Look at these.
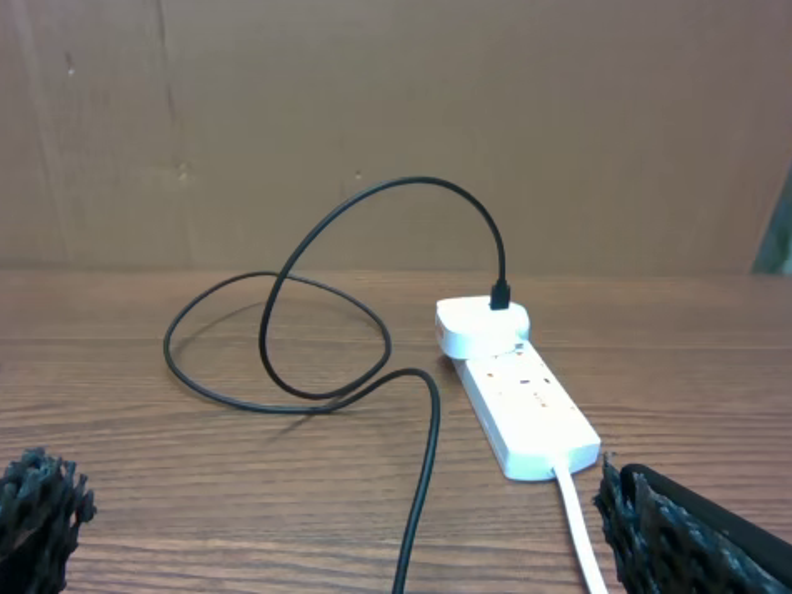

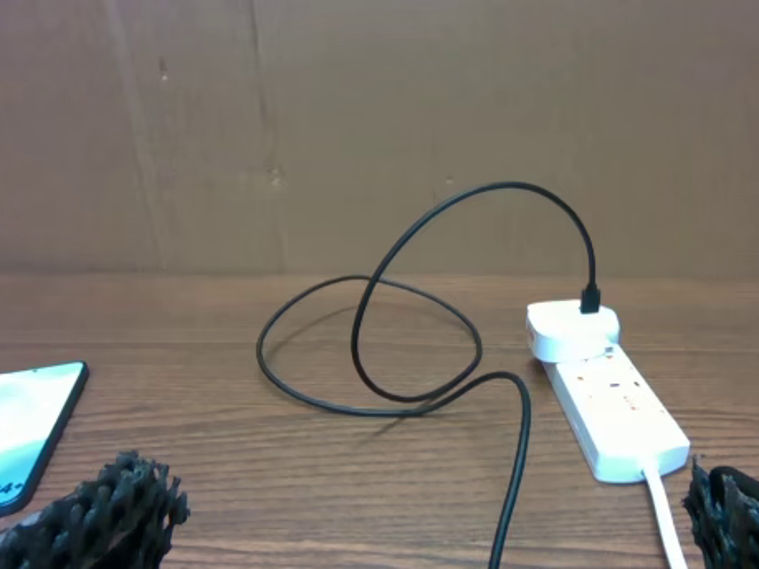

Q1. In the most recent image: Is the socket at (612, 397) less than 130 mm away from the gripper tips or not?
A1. No

